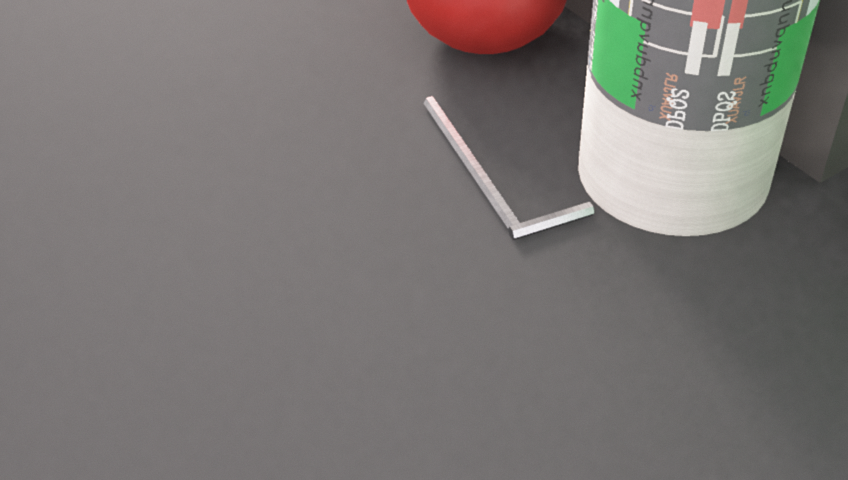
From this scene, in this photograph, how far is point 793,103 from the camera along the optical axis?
330mm

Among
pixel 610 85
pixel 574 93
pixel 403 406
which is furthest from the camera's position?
pixel 574 93

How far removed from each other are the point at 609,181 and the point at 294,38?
144mm

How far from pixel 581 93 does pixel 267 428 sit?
168 mm

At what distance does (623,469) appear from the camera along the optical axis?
0.26 meters

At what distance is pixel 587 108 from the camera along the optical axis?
1.051ft

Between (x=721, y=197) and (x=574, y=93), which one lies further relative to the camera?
(x=574, y=93)

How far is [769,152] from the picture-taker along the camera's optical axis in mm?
309

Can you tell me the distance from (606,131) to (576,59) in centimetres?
8.3

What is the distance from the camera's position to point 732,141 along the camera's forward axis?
29.6 centimetres

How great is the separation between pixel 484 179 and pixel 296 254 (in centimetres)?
6.4

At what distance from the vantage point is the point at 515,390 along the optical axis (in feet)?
0.92

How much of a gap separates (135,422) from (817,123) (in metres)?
0.22

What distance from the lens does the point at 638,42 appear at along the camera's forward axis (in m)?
0.28

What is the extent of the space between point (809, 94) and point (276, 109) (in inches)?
6.85

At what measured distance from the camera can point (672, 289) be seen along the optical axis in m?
0.30

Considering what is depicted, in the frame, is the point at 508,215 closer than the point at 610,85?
No

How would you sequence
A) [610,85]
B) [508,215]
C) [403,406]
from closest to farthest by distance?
[403,406]
[610,85]
[508,215]

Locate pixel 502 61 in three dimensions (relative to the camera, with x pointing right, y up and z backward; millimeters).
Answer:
(28, 65, -387)

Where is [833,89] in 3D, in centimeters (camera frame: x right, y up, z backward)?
(12.0, 4.4, -31.4)

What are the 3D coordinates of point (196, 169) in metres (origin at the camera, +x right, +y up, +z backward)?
(-0.074, 0.023, -0.349)

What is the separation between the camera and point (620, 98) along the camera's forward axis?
0.979ft
